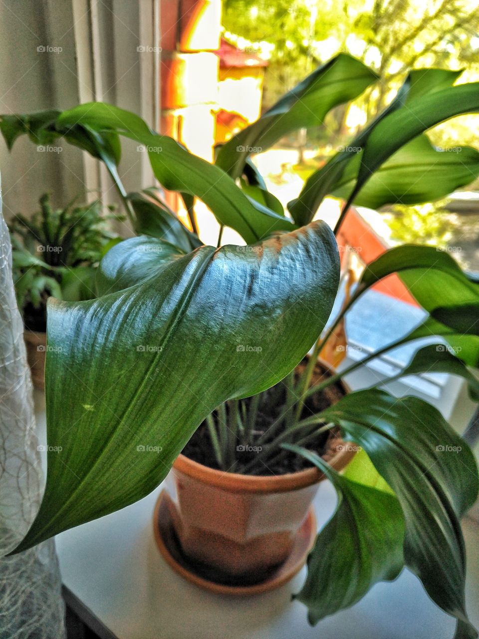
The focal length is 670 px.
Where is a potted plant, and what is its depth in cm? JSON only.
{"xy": [56, 264], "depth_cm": 83.2}
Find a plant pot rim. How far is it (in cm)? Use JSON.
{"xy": [264, 479], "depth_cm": 56.4}
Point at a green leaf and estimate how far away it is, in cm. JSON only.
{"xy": [171, 365], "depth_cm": 39.0}
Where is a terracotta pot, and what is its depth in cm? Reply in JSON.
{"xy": [241, 515], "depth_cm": 59.1}
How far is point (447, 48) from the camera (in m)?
0.926
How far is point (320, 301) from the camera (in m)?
0.415
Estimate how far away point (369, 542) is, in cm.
54.0
